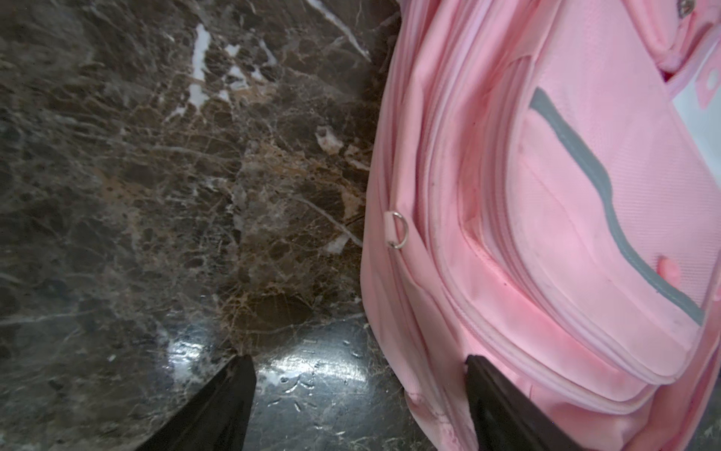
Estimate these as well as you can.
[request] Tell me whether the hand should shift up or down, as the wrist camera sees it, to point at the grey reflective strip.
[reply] up
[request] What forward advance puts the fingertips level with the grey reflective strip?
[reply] 52 millimeters
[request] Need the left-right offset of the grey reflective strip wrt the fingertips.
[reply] right 76 millimeters
